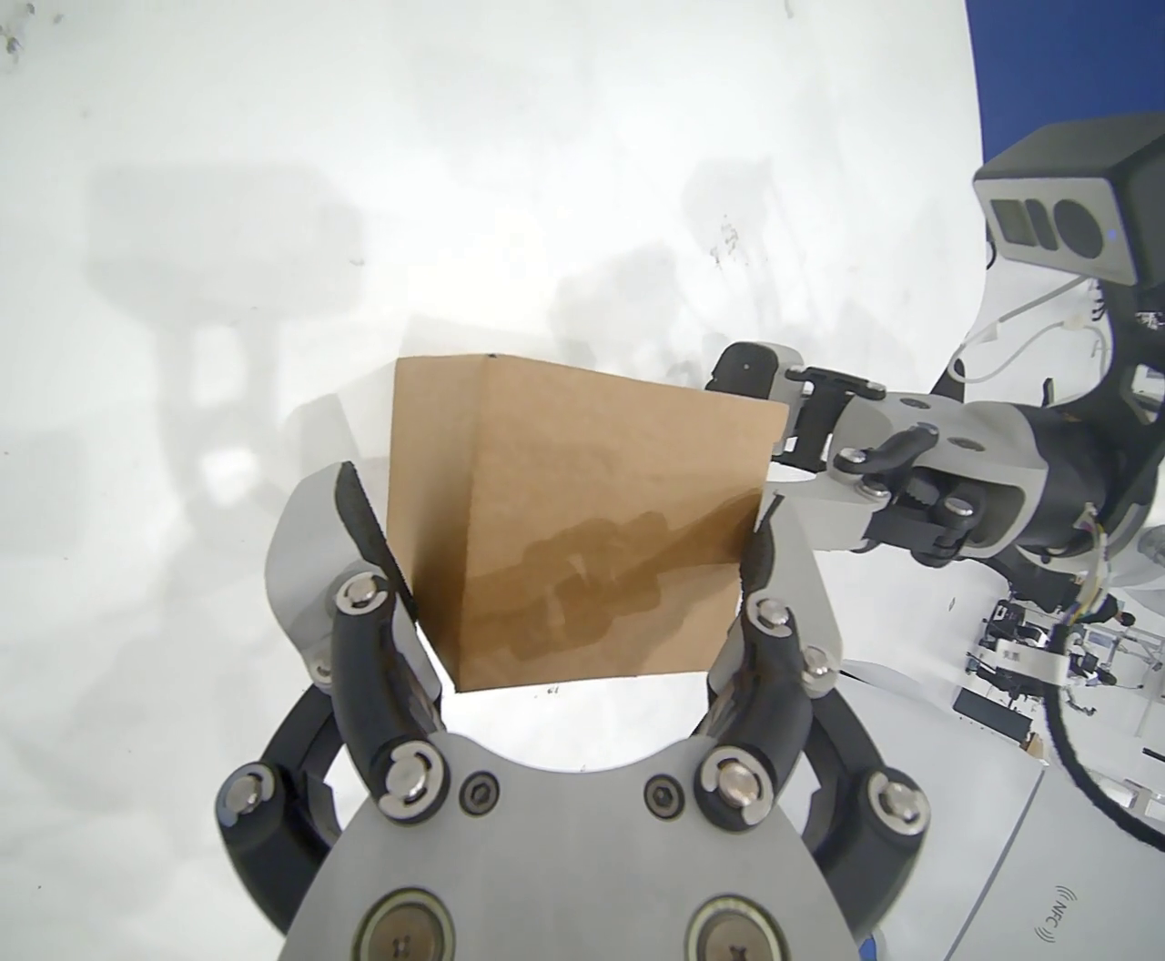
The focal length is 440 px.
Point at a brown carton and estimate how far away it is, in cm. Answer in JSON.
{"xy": [572, 519], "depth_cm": 10.3}
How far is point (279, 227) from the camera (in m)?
0.125
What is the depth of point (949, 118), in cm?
33.8
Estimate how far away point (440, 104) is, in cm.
14.0
